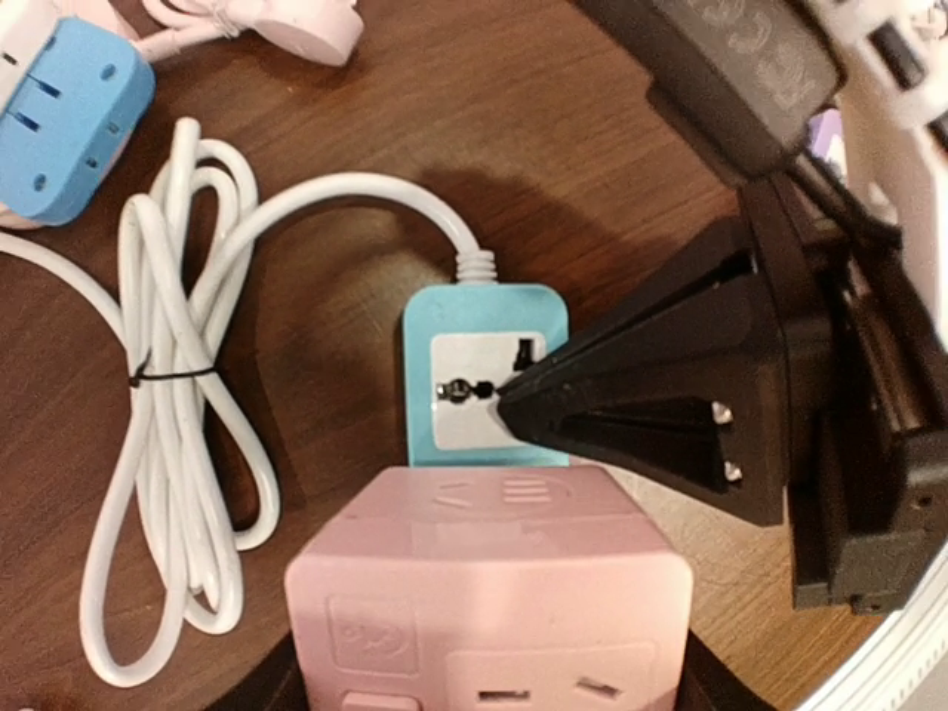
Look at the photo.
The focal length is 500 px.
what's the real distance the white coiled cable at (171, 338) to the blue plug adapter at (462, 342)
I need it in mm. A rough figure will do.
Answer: about 92 mm
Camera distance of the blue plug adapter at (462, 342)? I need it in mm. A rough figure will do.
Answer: about 142 mm
